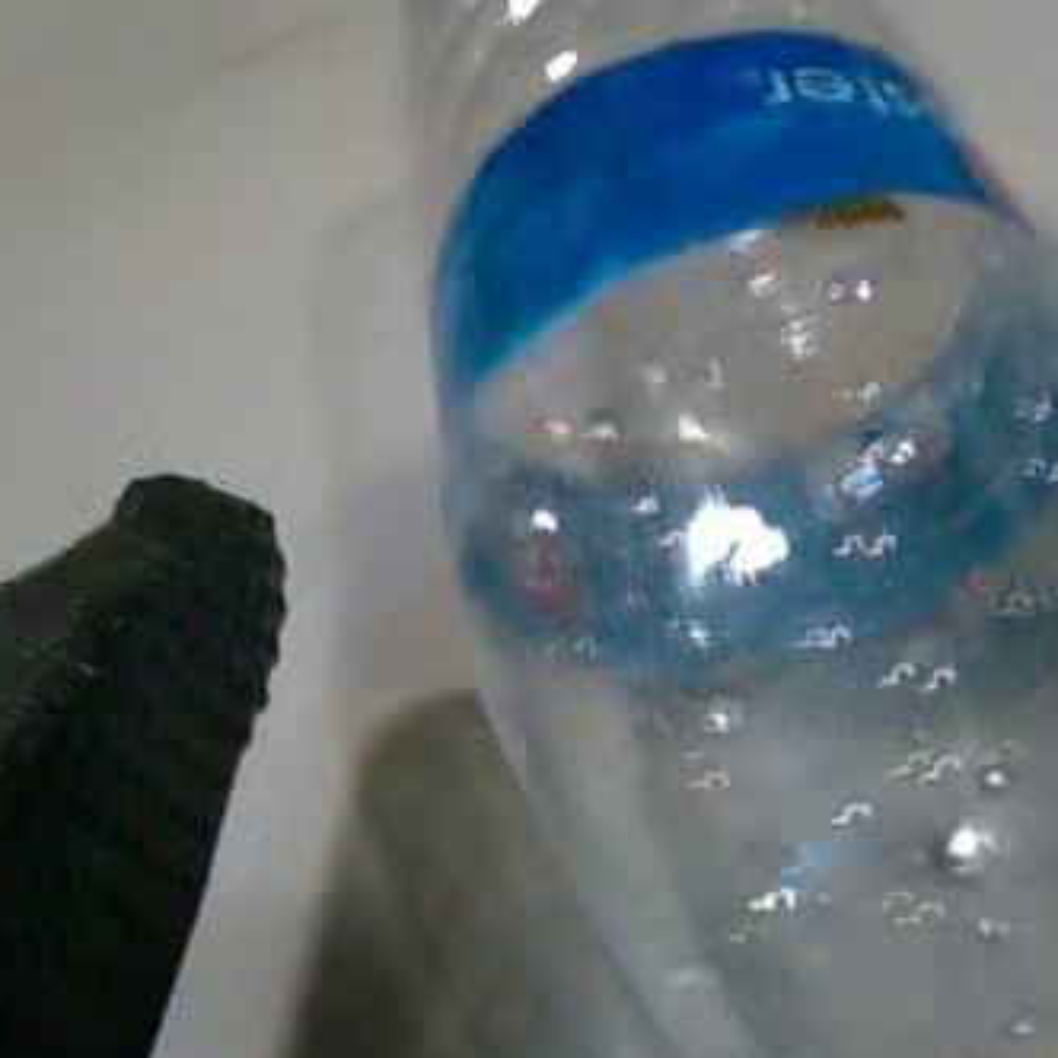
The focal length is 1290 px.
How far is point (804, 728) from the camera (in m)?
0.077
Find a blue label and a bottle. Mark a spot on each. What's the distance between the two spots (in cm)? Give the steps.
Blue label: pixel (686, 144), depth ≈ 9.3 cm
Bottle: pixel (858, 686), depth ≈ 7.7 cm
Gap in the image plane ≈ 3.7 cm
Depth gap = 9.3 − 7.7 = 1.6 cm
Straight-line distance = √(gap in the image plane² + depth gap²) = √(3.7² + 1.6²) = 4.0 cm
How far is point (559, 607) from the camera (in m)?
0.083
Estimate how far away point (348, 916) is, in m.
0.113
